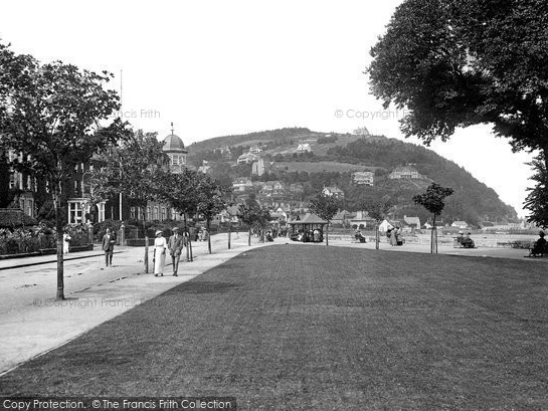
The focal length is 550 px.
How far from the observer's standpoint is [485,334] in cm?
925

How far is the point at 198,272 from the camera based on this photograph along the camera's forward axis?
74.0 ft

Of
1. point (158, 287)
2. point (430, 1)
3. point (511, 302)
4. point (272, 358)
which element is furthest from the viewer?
point (430, 1)

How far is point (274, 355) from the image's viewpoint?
7.64m

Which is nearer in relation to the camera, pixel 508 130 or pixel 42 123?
pixel 42 123

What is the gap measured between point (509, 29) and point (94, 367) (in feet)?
78.5

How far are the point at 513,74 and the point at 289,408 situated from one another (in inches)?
914

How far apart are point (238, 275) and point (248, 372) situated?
44.5ft

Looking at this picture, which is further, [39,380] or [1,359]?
[1,359]

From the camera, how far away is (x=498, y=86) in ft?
85.2

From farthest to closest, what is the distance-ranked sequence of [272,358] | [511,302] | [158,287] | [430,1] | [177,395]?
1. [430,1]
2. [158,287]
3. [511,302]
4. [272,358]
5. [177,395]

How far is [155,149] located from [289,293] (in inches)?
2085

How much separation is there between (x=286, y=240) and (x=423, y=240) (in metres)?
19.5

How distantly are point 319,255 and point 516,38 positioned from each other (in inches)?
634

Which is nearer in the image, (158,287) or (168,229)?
(158,287)

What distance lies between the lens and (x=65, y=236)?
124 feet

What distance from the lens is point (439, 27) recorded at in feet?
94.9

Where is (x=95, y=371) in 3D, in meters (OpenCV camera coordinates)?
(-2.25, 2.09, 6.83)

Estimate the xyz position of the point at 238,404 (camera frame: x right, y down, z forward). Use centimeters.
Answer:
(-36, 202, 554)

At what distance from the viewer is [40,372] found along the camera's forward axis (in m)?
6.80

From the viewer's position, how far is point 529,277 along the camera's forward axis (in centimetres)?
1916

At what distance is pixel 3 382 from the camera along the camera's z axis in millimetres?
6355

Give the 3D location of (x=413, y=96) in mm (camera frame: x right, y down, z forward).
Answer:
(8214, -6384, 32244)
